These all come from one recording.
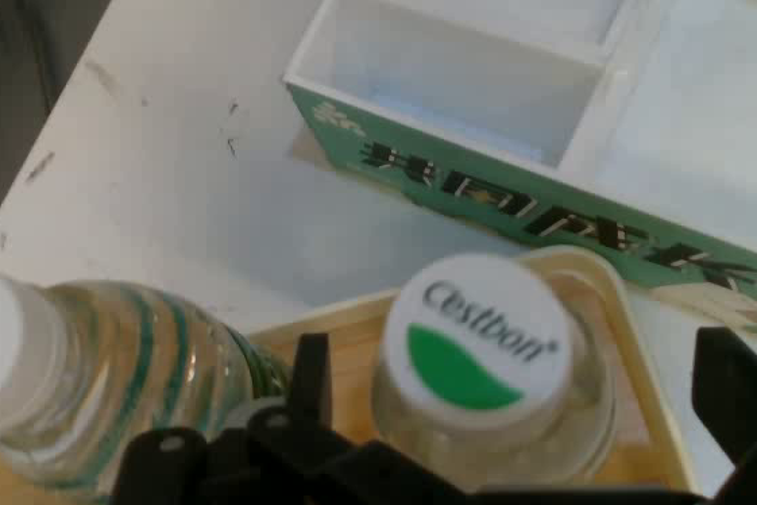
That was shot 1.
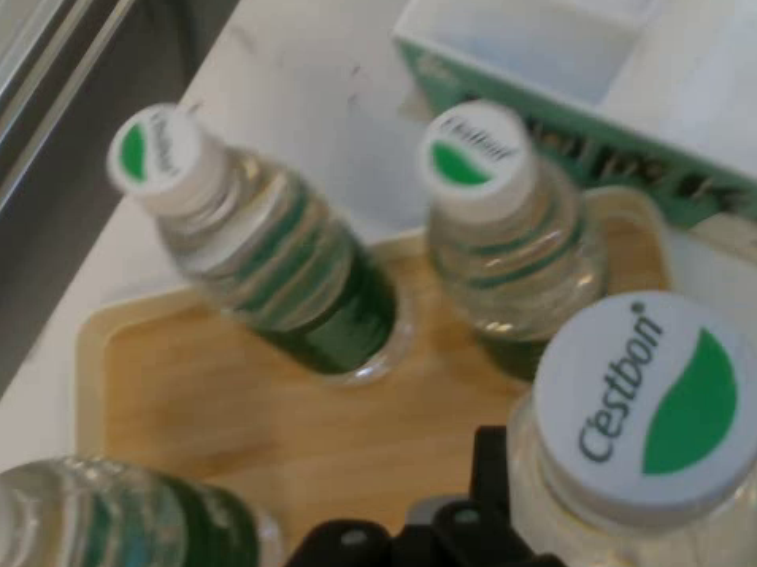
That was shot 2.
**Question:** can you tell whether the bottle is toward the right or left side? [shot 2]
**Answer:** Right

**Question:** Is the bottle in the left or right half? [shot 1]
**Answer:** Left

